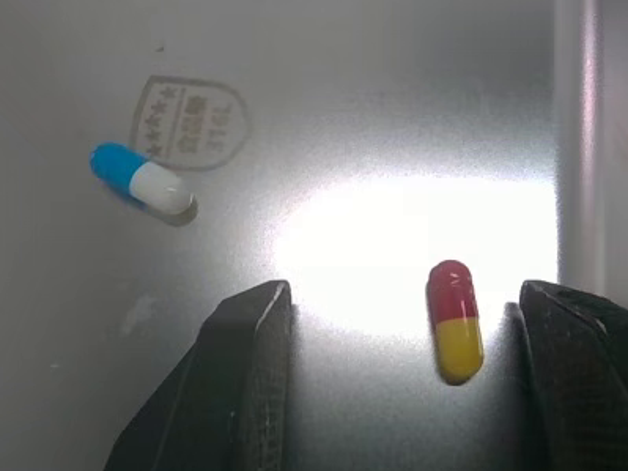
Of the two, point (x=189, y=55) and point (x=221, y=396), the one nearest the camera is point (x=221, y=396).
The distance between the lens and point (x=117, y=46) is 13.2 cm.
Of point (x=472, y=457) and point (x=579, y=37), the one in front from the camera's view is point (x=472, y=457).
